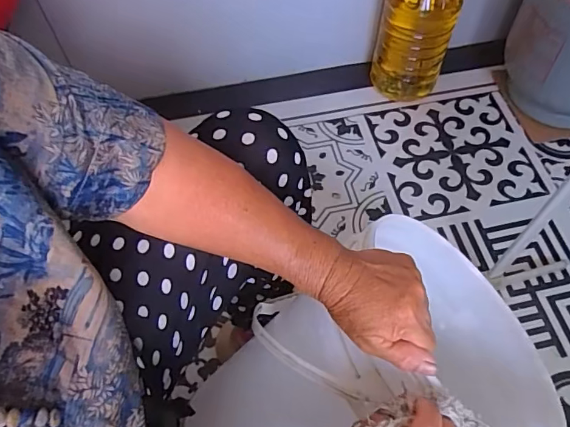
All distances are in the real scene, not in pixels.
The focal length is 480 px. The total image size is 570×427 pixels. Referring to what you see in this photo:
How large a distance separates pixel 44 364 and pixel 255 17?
0.994m

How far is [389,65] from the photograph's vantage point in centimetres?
111.5

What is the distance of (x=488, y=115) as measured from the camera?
1.147 metres

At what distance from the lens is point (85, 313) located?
32.6 centimetres

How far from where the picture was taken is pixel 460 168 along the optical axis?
106.5 cm

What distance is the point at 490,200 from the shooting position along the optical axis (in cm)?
101.9

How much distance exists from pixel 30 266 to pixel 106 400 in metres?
0.110

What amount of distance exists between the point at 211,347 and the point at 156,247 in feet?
1.377

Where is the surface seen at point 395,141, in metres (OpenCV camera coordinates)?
(0.257, -0.165, 1.110)

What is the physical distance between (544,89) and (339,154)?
456mm

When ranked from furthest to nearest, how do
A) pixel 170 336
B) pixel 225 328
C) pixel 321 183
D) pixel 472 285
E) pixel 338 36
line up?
pixel 338 36, pixel 321 183, pixel 225 328, pixel 472 285, pixel 170 336

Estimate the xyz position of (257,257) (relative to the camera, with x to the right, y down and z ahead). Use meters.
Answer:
(-0.022, 0.036, 0.391)

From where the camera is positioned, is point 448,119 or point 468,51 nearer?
point 448,119

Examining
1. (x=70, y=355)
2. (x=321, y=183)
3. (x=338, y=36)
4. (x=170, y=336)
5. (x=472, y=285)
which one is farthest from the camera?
(x=338, y=36)

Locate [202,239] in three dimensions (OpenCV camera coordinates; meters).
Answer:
(-0.065, 0.021, 0.386)

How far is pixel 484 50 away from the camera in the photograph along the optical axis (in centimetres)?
125.7

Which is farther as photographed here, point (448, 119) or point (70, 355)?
point (448, 119)

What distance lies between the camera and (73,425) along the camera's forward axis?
31.7cm

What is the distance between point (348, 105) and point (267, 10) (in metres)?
0.283

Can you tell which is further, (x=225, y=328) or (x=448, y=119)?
(x=448, y=119)

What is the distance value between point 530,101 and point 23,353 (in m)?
1.130

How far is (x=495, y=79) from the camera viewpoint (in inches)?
47.33

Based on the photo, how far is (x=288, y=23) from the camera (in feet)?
3.802
